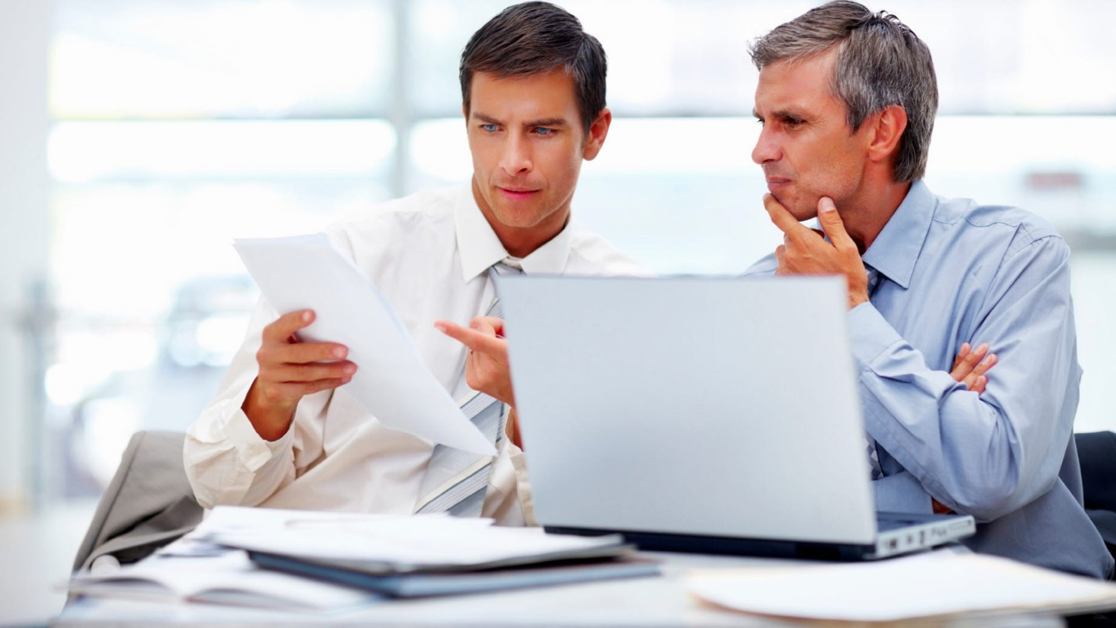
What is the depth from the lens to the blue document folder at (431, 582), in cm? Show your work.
Edges: (257, 566), (661, 572)
Real size across the view: about 37.0 cm
Size in pixels = sqrt((661 - 257)^2 + (572 - 566)^2) = 404 px
Focal length: about 2570 px
Distance = focal length * real size / size in pixels = 2570 * 37.0 / 404 = 235.4 cm
